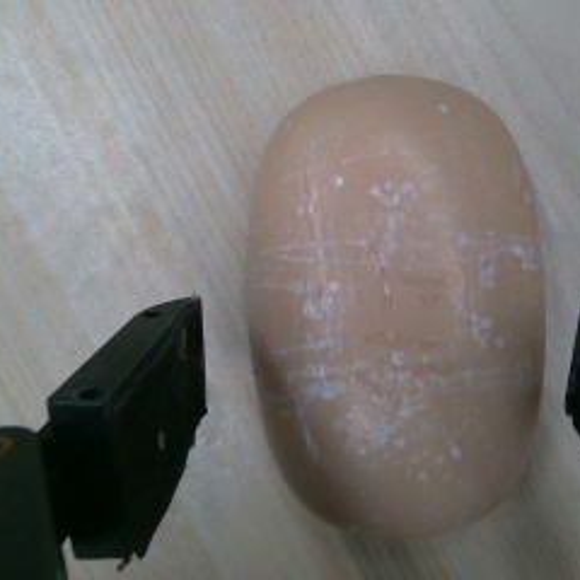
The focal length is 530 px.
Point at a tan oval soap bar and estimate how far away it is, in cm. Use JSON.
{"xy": [397, 303], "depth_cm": 9.3}
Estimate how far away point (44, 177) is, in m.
0.12
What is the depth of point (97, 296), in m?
0.12
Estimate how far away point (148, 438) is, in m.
0.07
